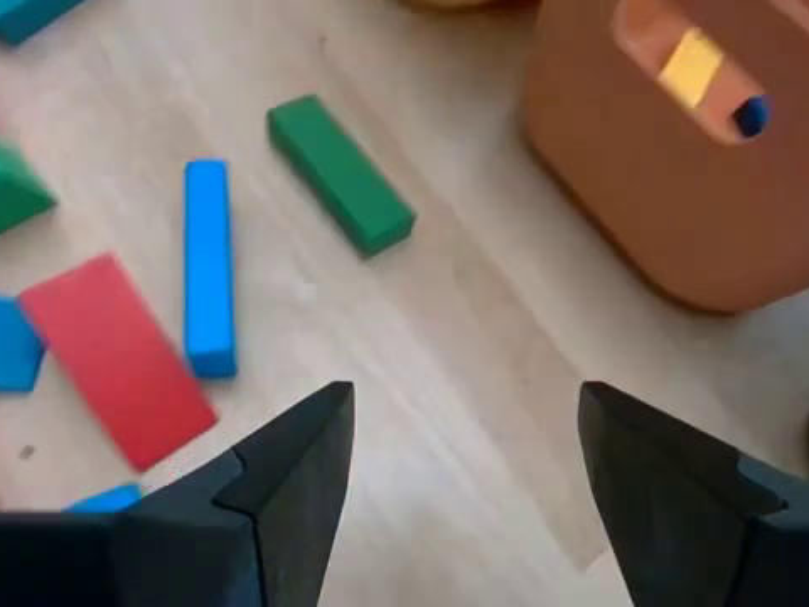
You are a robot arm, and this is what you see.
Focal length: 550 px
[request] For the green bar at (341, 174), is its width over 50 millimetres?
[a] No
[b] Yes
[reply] a
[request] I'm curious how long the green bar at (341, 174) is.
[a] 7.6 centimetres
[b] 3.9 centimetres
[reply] a
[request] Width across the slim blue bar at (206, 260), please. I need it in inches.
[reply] 0.6 inches.
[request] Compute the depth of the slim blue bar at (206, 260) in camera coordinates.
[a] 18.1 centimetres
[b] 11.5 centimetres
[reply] a
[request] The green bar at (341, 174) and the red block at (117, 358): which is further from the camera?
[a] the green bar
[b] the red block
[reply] a
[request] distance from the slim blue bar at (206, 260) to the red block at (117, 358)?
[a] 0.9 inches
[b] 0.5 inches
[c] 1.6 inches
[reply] c
